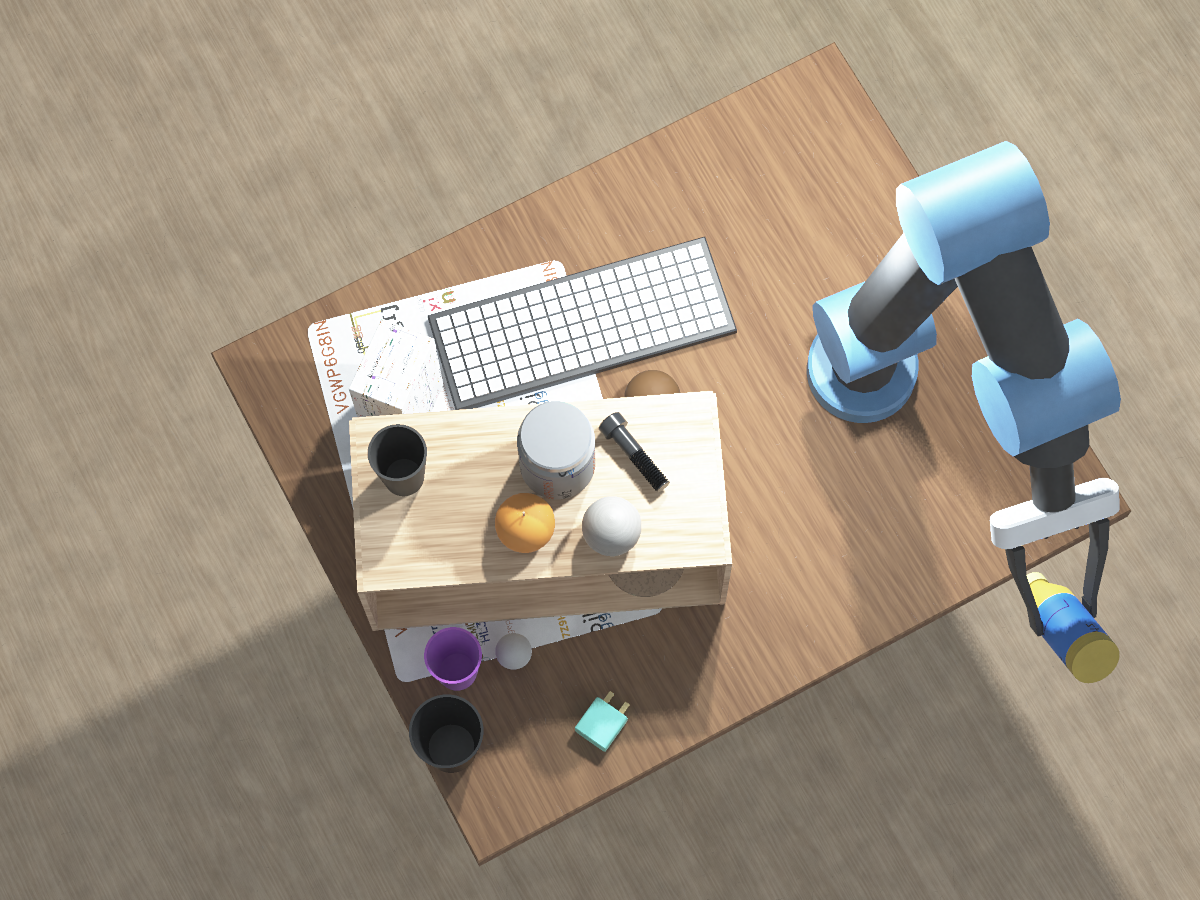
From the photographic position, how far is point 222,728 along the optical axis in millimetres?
3833

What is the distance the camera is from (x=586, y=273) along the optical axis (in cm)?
304.9

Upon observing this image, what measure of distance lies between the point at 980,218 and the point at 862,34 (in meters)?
1.96

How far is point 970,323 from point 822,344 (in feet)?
0.78

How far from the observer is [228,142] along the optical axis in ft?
13.57

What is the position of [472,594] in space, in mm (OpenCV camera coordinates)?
(-151, 171, 2933)

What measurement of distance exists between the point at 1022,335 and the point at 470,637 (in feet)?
2.62

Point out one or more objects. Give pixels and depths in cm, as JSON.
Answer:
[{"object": "bottle", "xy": [1073, 632], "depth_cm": 254.7}, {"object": "cup", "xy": [453, 657], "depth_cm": 291.3}]

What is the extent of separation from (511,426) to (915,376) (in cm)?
51.6

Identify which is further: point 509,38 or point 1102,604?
point 509,38

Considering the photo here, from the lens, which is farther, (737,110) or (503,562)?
(737,110)

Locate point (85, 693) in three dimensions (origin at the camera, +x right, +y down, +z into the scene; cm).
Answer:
(-80.2, 37.9, 385.1)

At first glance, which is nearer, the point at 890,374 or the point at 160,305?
the point at 890,374

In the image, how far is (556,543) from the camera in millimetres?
2769

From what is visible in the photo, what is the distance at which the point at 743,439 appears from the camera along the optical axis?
299.8 cm

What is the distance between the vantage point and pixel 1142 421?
397.6 cm

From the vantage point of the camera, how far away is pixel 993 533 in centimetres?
251.2

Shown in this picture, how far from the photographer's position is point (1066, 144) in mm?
4125
